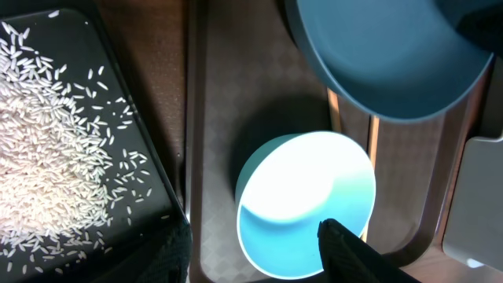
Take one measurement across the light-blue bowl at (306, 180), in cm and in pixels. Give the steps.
Physical size: about 11.4 cm
Edges: (238, 207), (373, 203)
Size in the image = sqrt((373 - 238)^2 + (207 - 203)^2) = 135 px
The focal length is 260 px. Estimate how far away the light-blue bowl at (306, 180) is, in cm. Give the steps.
Depth = focal length * physical size / size in the image = 260 * 11.4 / 135 = 22.0 cm
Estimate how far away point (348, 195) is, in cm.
22.9
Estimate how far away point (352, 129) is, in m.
0.247
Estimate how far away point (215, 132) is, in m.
0.202
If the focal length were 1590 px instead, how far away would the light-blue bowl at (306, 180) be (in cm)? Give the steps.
Depth = focal length * physical size / size in the image = 1590 * 11.4 / 135 = 134.3 cm
